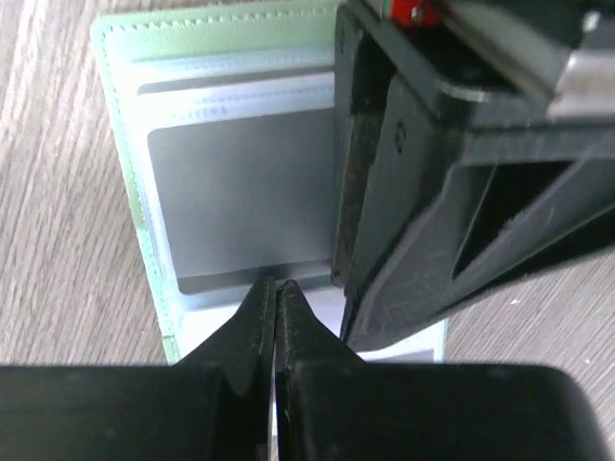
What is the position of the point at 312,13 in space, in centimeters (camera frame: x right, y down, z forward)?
(0.1, -5.9, 12.6)

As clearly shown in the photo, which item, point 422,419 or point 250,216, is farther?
point 250,216

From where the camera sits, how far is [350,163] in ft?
0.381

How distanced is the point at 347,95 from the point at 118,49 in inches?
2.45

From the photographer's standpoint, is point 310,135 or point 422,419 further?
point 310,135

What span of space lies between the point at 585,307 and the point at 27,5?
0.717 ft

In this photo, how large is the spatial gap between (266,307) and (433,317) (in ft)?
0.138

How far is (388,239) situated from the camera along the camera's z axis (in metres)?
0.089

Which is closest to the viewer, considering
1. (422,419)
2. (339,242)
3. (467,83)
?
(422,419)

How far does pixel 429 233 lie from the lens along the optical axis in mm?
97

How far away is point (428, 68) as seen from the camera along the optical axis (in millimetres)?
67

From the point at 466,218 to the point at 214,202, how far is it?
0.074 meters

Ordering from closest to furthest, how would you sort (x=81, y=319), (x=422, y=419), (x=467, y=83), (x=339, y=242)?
(x=422, y=419) → (x=467, y=83) → (x=339, y=242) → (x=81, y=319)

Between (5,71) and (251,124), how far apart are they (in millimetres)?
66

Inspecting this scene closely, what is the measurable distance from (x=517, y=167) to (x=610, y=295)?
14.5 cm

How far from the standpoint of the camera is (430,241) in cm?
9.9

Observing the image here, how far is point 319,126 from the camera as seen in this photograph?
0.136 metres

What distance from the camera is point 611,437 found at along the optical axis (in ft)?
0.783

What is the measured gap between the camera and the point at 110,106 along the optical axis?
0.127m

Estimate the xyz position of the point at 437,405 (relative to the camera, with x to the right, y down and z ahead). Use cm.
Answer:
(0.9, 1.2, 3.3)

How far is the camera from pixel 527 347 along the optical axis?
19.9 cm

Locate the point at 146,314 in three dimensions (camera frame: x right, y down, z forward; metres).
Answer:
(-0.056, 0.029, 0.159)
